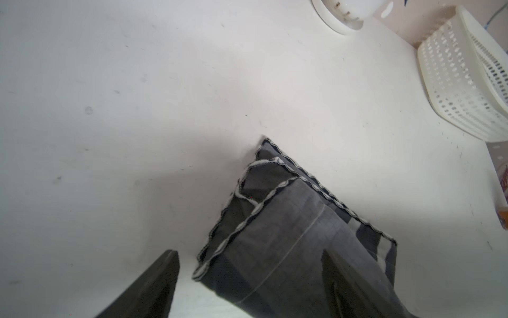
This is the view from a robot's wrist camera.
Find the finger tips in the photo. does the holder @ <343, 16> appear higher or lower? higher
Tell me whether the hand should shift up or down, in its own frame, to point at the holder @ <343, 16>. up
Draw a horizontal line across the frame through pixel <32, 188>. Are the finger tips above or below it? below
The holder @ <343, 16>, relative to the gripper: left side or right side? right
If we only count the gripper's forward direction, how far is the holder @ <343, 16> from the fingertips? 28.7 centimeters
